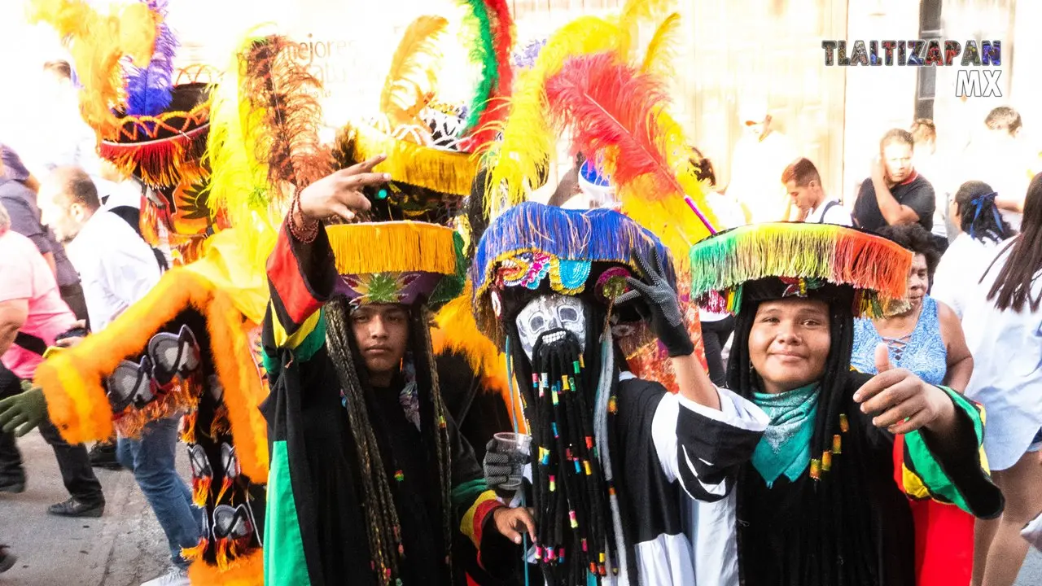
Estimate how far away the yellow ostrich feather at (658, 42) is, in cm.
268.9
